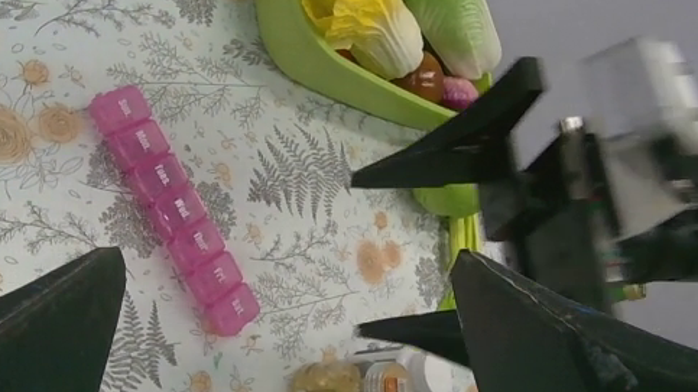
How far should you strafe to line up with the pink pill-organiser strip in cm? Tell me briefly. I'd say 9.3 centimeters left.
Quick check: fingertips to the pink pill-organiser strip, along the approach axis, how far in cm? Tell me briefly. The pink pill-organiser strip: 18.3 centimeters.
